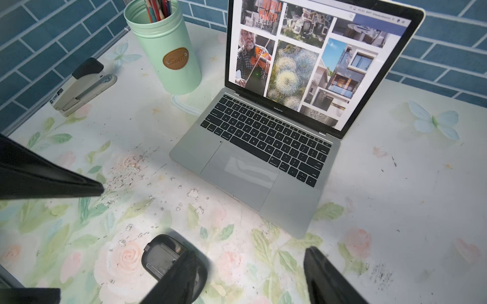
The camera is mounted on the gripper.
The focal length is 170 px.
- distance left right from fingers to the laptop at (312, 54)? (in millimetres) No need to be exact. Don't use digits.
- One hundred seventeen millimetres to the right.
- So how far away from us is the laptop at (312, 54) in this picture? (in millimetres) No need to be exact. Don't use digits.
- Three hundred ten millimetres.
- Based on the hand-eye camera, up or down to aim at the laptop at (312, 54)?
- Up.
